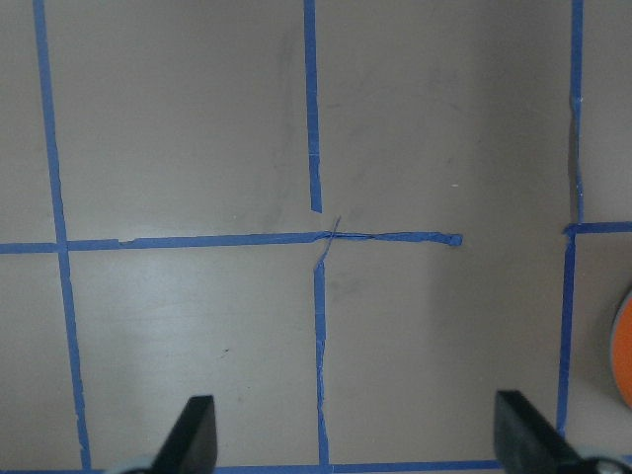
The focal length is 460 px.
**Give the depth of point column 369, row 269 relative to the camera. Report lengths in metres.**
0.439

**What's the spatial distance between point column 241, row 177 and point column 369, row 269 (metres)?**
0.149

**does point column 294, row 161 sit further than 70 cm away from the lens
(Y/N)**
N

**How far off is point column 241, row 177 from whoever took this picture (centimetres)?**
42.8

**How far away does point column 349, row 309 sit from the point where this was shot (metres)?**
0.445

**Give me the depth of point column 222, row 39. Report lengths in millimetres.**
409

